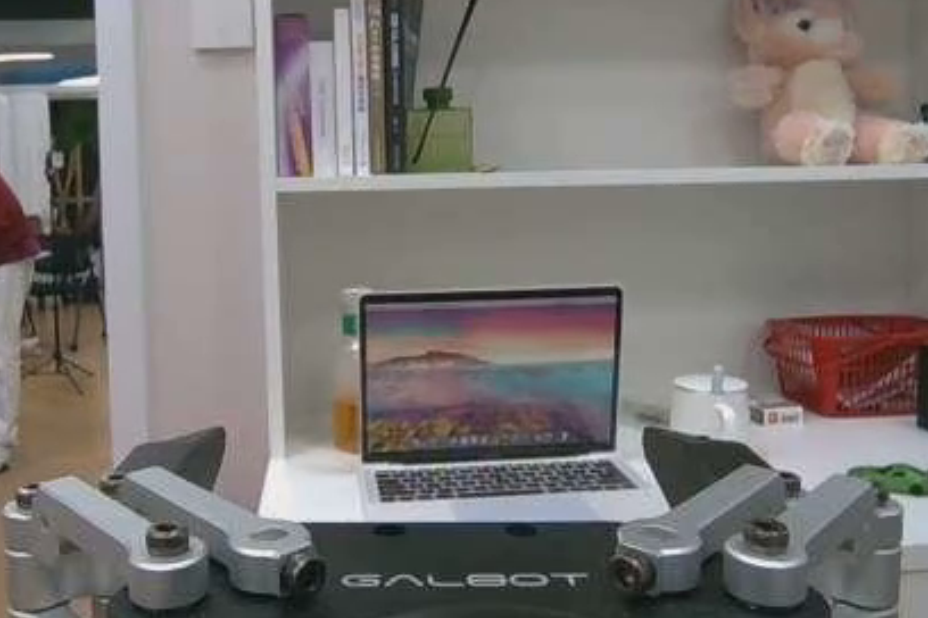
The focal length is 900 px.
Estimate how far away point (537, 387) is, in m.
1.03
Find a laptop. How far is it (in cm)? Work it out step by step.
Location: (490, 387)
Edge pixels: (363, 406), (618, 402)
Size in pixels = √((618 - 363)² + (406 - 402)²) = 255 px
Physical size ≈ 29.5 cm
Depth = focal length · physical size / size in pixels = 900 · 29.5 / 255 = 104.1 cm
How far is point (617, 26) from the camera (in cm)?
133.1
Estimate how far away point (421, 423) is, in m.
1.02
